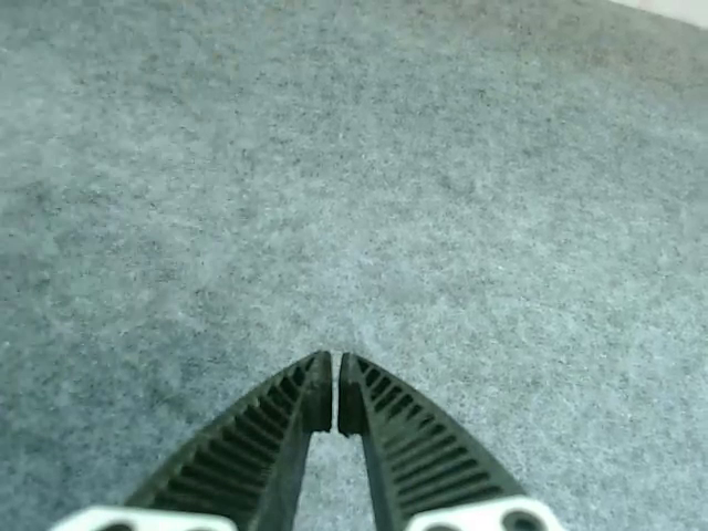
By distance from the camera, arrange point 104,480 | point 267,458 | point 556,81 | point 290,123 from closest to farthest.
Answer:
1. point 267,458
2. point 104,480
3. point 290,123
4. point 556,81

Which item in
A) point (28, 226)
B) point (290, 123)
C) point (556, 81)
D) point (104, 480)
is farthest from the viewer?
point (556, 81)

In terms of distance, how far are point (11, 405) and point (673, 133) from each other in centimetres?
37.9

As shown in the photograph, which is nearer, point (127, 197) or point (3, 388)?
point (3, 388)

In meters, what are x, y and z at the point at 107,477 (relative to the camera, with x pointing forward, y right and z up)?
(0.154, -0.080, -0.065)

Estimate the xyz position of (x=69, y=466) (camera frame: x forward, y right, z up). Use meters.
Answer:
(0.154, -0.091, -0.062)

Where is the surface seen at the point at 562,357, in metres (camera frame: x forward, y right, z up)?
(0.215, 0.084, -0.039)

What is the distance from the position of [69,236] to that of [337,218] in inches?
4.24

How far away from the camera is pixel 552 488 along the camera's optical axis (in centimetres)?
18.5

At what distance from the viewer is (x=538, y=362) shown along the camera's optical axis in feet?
0.694

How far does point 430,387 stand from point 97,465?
11.6 cm

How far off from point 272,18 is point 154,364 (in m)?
0.224

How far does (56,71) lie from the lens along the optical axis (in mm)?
242

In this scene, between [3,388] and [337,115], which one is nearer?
[3,388]

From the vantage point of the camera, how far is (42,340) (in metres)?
0.171

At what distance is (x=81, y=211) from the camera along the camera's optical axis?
20.0 centimetres

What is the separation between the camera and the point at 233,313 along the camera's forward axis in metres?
0.191

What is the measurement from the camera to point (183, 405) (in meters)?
0.170

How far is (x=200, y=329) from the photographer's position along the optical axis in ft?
0.606

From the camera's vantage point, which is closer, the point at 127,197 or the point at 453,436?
the point at 453,436

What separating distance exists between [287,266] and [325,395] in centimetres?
9.8

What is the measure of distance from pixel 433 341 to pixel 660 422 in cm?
10.3

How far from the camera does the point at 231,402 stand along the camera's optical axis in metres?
0.174
